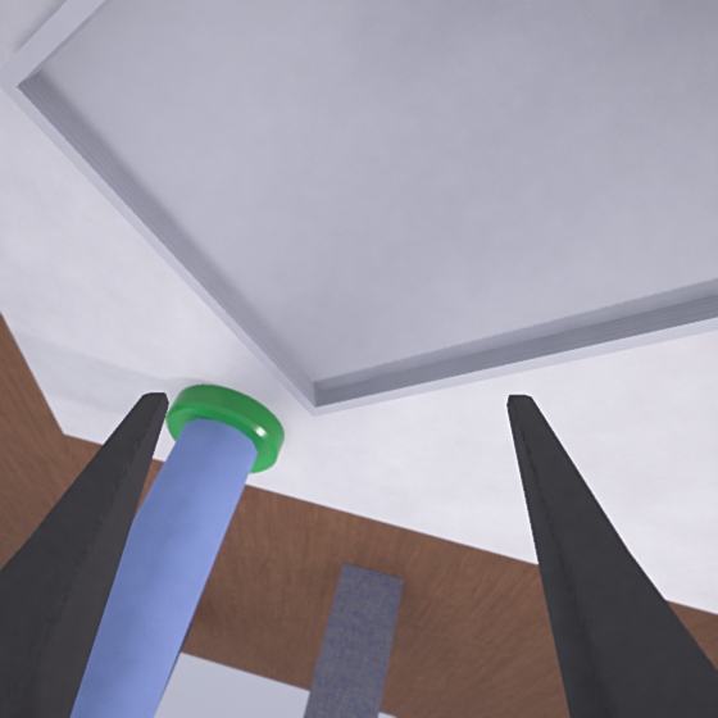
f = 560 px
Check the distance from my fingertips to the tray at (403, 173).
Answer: 133mm
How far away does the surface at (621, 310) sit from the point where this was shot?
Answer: 275mm
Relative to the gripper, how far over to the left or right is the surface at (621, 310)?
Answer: right: 132mm
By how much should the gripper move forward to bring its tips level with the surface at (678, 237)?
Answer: 107mm
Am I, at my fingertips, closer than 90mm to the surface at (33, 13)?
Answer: no
